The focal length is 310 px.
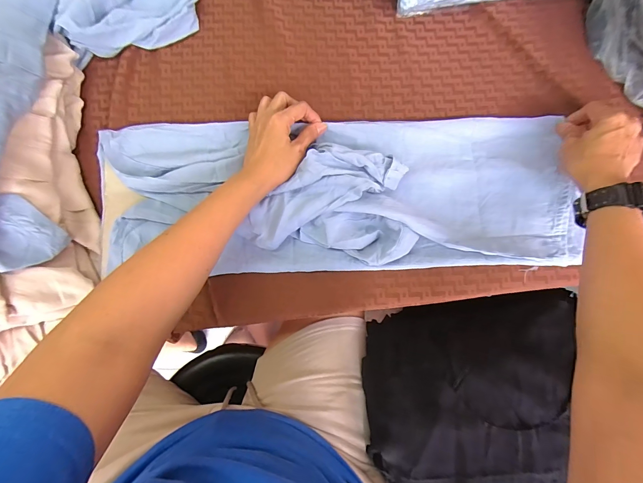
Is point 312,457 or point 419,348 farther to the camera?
point 419,348

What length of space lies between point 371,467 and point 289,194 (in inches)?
15.65

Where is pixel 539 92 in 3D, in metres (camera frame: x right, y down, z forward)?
(0.320, -0.219, 0.452)

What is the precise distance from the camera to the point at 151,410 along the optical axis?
45.0cm

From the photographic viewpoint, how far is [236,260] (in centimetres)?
40.8

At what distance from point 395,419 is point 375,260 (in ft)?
0.696

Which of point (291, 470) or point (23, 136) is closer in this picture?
point (291, 470)

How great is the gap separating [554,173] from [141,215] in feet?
1.823

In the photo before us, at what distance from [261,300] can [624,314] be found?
1.250 ft

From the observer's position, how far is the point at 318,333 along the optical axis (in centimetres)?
49.3

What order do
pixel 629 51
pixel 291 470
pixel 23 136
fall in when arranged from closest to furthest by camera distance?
1. pixel 291 470
2. pixel 23 136
3. pixel 629 51

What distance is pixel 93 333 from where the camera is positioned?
23.7cm

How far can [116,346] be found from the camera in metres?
0.245

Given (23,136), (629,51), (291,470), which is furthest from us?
(629,51)

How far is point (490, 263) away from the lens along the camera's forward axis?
409mm

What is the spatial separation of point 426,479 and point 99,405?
36.9 centimetres

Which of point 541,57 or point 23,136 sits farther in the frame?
point 541,57

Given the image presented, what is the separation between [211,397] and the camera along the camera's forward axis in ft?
1.801

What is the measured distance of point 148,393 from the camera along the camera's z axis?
0.482 meters

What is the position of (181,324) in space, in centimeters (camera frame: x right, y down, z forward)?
(-18.3, 10.8, 40.1)

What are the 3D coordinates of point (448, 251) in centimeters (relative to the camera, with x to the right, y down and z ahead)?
(16.9, 1.4, 41.0)

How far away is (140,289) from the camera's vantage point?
0.875ft

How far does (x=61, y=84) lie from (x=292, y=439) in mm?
542
